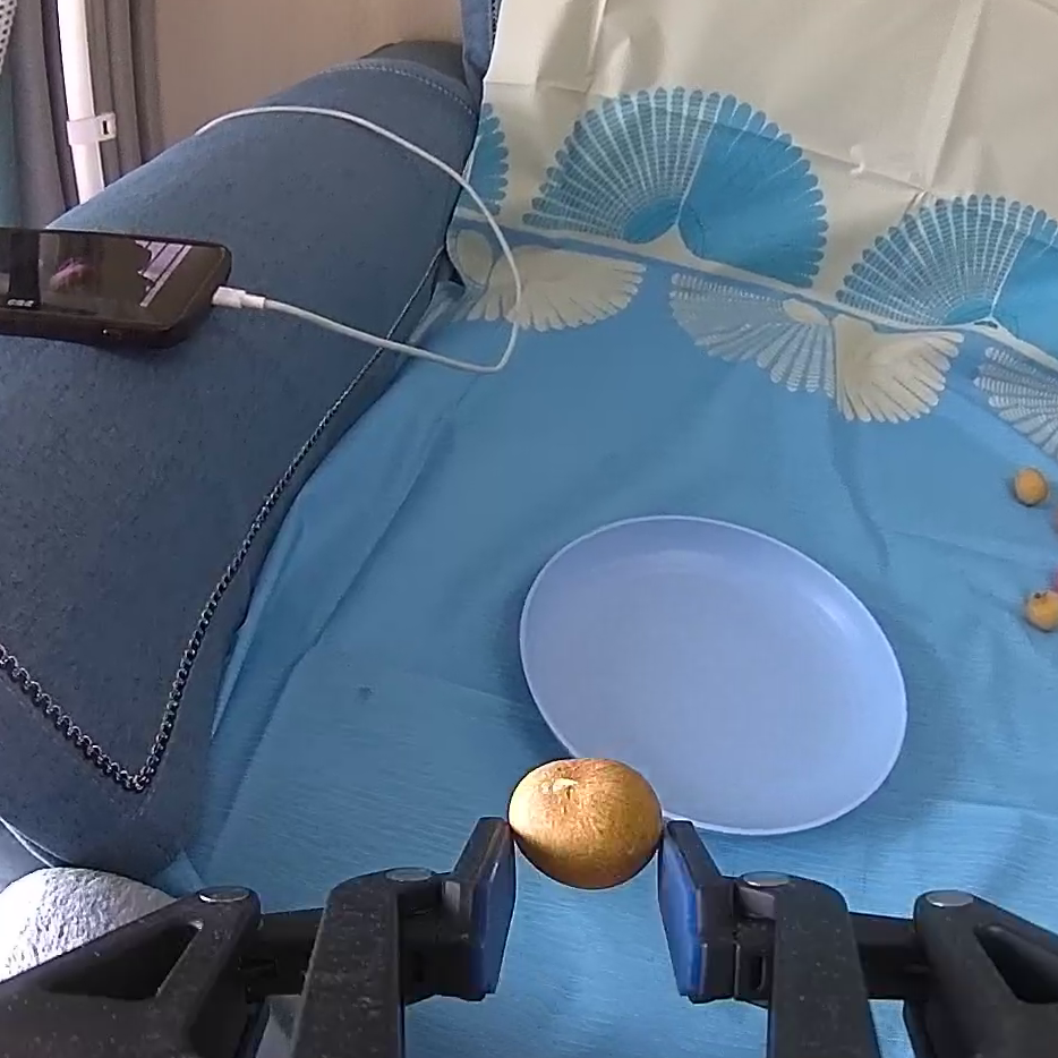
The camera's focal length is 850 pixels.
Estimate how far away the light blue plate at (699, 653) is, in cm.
41.6
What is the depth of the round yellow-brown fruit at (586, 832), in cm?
15.2
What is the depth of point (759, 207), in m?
0.647
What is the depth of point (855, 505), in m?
0.537
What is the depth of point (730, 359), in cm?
62.0
